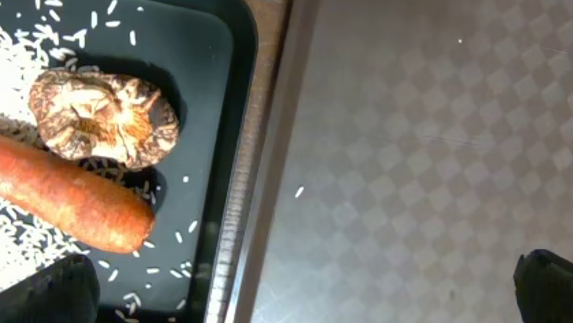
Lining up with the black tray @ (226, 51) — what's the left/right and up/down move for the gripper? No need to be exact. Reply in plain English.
Approximately 41 millimeters to the left and 4 millimeters up.
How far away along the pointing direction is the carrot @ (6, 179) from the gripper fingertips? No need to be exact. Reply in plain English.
Around 87 millimeters to go.
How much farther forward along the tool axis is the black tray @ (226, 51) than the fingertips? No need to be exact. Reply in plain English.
Still 145 millimeters.
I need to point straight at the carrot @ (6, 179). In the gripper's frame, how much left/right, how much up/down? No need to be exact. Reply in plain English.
The in-plane displacement from the gripper axis to the carrot @ (6, 179) amounts to 129 millimeters to the left and 35 millimeters down.
